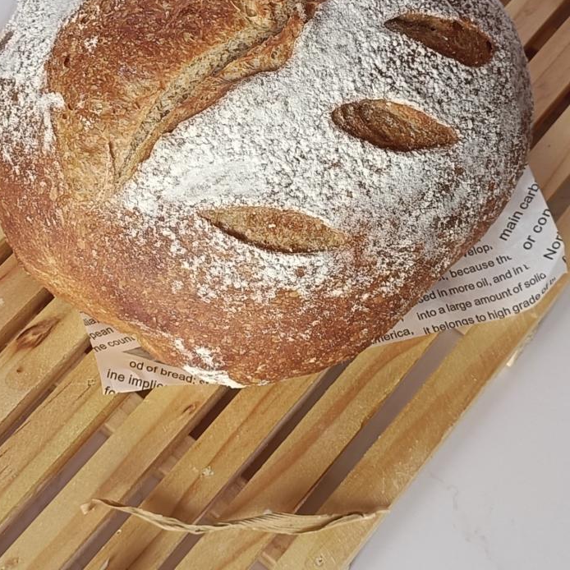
Query: distance from camera to the round bread loaf at (253, 111)?
(A) 1081 millimetres
(B) 544 millimetres
(C) 4269 millimetres
(D) 2148 millimetres
Result: B
Query: Estimate depth: the raffia straw strand at (243, 523).
(A) 2246 millimetres
(B) 1143 millimetres
(C) 4415 millimetres
(D) 582 millimetres
Result: D
Query: What's the depth of point (88, 159) in this frame?
(A) 925 millimetres
(B) 333 millimetres
(C) 1540 millimetres
(D) 555 millimetres
Result: D
Query: the depth at point (135, 387)?
(A) 612 millimetres
(B) 367 millimetres
Result: A
Query: If I drew a straight line from the raffia straw strand at (243, 523) to the round bread loaf at (253, 111), how long would it be?
(A) 156 millimetres
(B) 108 millimetres
Result: A
